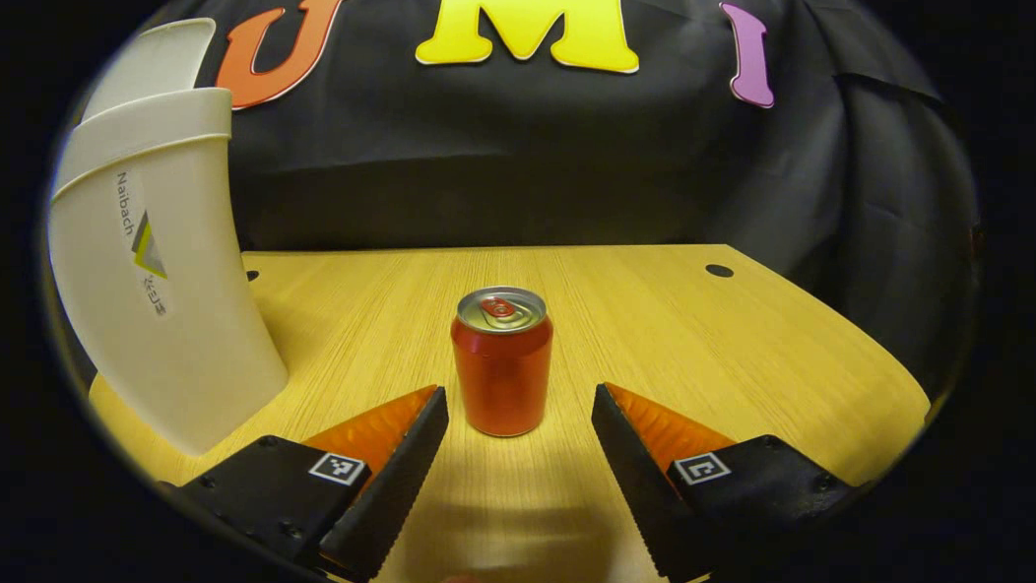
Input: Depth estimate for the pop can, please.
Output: about 16.1 cm
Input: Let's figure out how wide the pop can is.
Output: about 5.5 cm
